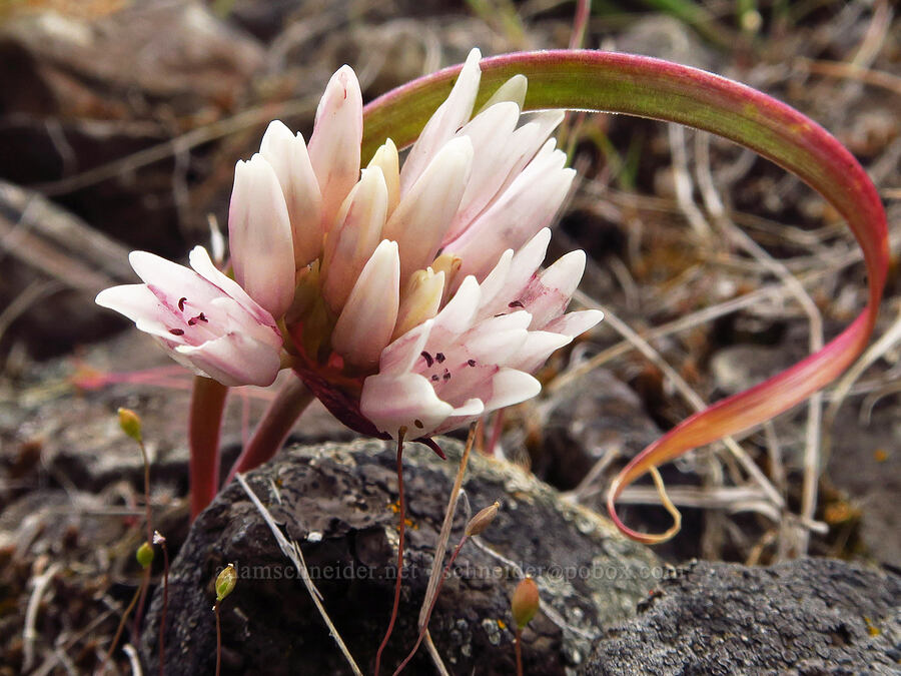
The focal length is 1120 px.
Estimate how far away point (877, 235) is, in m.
0.088
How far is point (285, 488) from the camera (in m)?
0.081
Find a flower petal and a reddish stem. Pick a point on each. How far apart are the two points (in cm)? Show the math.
Flower petal: pixel (260, 235), depth ≈ 7.1 cm
Reddish stem: pixel (205, 441), depth ≈ 8.8 cm
Difference in the image plane ≈ 1.6 cm
Depth difference = 8.8 − 7.1 = 1.7 cm
Total distance = √(difference in the image plane² + depth difference²) = √(1.6² + 1.7²) = 2.3 cm
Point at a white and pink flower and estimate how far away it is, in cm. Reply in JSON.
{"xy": [398, 262], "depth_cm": 7.1}
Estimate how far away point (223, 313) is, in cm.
7.0
